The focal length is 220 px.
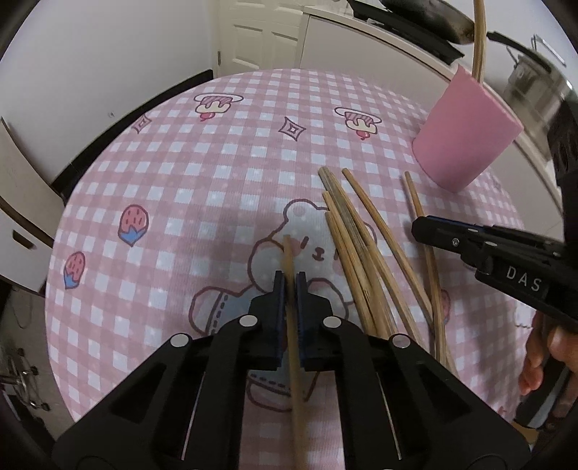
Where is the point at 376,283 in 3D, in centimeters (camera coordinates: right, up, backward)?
(5.4, -3.8, -13.1)

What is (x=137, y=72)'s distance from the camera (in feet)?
2.777

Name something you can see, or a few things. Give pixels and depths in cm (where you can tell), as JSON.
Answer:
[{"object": "pink checked tablecloth", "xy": [180, 180], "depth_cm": 14.8}, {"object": "door", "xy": [260, 32], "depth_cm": 87.5}, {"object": "pink cup", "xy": [466, 133], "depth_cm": 13.4}, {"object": "metal pot", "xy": [534, 79]}]

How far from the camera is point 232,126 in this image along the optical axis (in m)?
0.180

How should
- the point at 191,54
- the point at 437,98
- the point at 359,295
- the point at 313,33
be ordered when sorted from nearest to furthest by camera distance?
the point at 359,295
the point at 437,98
the point at 313,33
the point at 191,54

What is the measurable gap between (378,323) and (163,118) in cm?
25.0

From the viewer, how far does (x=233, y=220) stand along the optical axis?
5.52 inches

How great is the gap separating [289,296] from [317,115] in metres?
0.171

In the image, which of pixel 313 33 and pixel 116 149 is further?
pixel 313 33

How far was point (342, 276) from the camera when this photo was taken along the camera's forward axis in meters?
0.133

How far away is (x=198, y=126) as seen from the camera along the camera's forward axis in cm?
17.6

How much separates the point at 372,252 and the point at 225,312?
9.9 centimetres

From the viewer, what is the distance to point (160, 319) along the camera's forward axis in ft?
0.344

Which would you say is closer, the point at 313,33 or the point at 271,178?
the point at 271,178

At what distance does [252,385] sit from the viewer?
0.319 feet

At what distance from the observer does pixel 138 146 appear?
0.158 meters

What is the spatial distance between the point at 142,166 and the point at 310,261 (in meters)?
0.151

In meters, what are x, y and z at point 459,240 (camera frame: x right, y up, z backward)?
(0.101, -0.010, -0.106)
